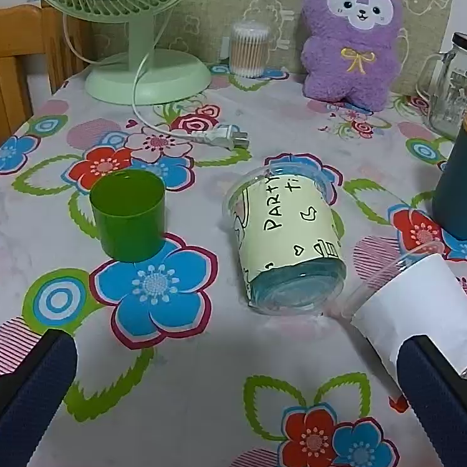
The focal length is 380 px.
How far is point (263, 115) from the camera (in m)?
0.446
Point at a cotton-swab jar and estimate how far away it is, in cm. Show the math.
Location: (249, 49)
Endpoints: (229, 48), (269, 50)
Span in the image = √((269 − 229)² + (50 − 48)²) = 40 px
Physical span ≈ 5.7 cm
Depth = focal length × physical span ÷ span in the image = 380 × 5.7 ÷ 40 = 54.1 cm
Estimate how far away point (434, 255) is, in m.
0.198
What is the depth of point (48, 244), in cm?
27.0
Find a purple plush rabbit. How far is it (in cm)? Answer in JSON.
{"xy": [353, 30], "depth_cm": 43.1}
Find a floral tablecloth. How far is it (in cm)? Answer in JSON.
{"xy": [169, 442], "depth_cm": 17.6}
